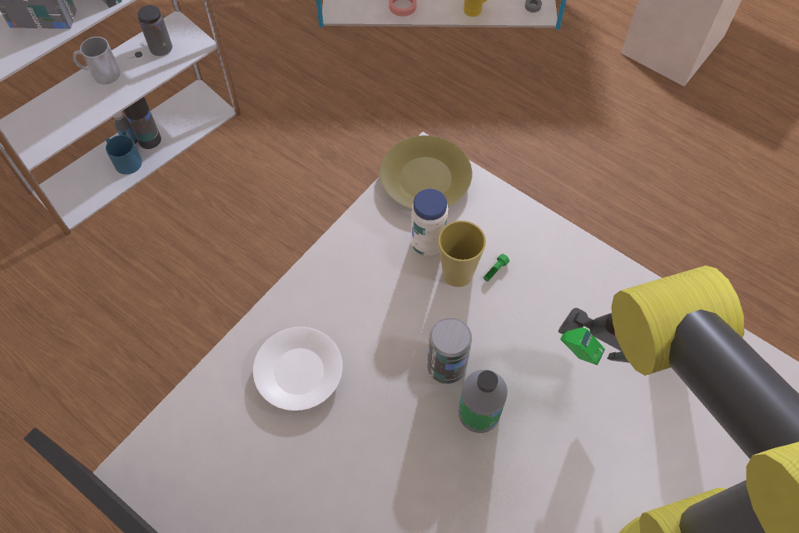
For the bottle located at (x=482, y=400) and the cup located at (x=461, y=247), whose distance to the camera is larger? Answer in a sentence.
Ranking the bottle located at (x=482, y=400) and the cup located at (x=461, y=247) by depth, the farther comes out as the cup.
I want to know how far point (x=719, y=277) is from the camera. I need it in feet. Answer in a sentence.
Relative to the camera, point (x=719, y=277) sits at a depth of 2.9 ft.
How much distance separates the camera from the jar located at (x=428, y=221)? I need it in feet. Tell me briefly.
The jar located at (x=428, y=221) sits 4.4 ft from the camera.
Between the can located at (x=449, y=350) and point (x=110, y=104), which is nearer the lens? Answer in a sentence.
Measured from the camera, the closer of point (x=110, y=104) and the can located at (x=449, y=350) is the can located at (x=449, y=350).
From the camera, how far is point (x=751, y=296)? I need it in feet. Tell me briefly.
The distance between the lens and point (x=751, y=296) is 7.9 ft.
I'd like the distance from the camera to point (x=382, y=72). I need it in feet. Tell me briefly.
The depth of point (x=382, y=72) is 9.3 ft.
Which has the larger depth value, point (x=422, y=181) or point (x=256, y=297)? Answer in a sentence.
Of point (x=422, y=181) and point (x=256, y=297), the more remote from the camera is point (x=256, y=297).
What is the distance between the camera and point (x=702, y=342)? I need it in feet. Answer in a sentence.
By my estimate, point (x=702, y=342) is 2.7 ft from the camera.
